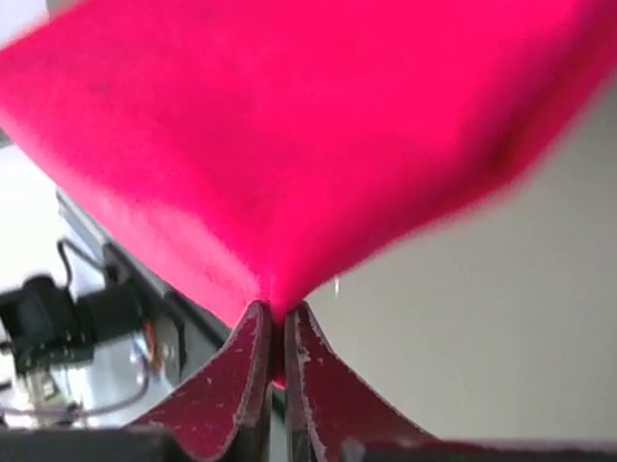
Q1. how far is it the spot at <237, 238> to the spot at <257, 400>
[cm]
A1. 6.7 centimeters

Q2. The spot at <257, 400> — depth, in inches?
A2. 3.5 inches

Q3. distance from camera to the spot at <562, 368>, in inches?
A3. 10.0 inches

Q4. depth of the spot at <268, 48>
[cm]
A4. 21.3 centimeters

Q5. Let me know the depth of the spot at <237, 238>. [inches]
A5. 5.9 inches

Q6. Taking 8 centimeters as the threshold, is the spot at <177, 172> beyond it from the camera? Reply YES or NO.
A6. YES

